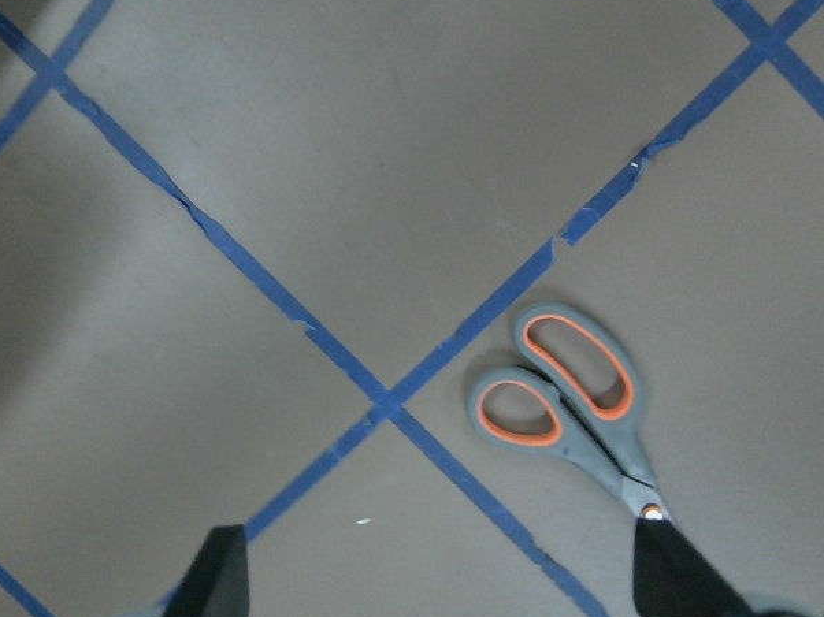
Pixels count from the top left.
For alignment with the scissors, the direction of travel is right.
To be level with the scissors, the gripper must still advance 157 mm.
